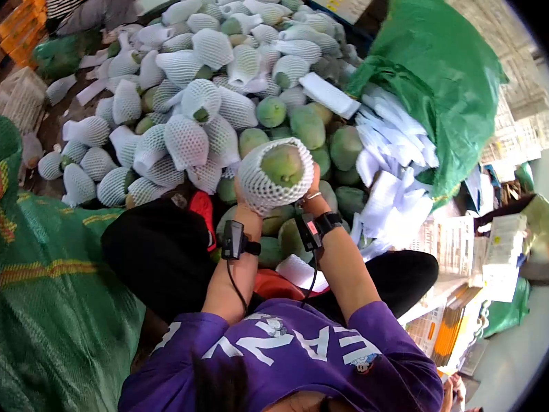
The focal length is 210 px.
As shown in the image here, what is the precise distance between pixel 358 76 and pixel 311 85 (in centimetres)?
16.8

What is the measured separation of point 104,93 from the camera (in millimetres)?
650

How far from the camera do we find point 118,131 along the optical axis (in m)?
0.583

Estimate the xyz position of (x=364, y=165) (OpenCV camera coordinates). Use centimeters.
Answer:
(29.1, -12.7, 62.7)

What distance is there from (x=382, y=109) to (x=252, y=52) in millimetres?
475

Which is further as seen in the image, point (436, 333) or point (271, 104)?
point (436, 333)

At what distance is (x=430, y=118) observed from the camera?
49.6 centimetres

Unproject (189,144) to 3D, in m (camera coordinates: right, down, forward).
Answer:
(-0.234, -0.171, 0.535)

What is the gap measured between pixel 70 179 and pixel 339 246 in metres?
0.842

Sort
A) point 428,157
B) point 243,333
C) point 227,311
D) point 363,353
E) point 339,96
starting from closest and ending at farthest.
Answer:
point 363,353 < point 243,333 < point 227,311 < point 428,157 < point 339,96

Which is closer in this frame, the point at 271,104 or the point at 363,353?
the point at 363,353

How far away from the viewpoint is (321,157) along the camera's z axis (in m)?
0.700

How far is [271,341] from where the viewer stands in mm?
230

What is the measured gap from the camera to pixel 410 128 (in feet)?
1.765

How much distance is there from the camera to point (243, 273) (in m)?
0.379

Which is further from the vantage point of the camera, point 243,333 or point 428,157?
point 428,157

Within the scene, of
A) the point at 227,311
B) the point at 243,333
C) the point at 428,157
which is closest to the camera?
the point at 243,333

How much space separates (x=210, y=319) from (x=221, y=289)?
88 mm

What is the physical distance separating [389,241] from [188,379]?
75.4 cm

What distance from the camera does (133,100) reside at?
57.8 cm

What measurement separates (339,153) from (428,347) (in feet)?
3.624

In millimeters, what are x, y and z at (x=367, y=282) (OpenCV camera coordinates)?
(165, 132, 327)

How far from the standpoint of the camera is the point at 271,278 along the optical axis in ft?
2.108
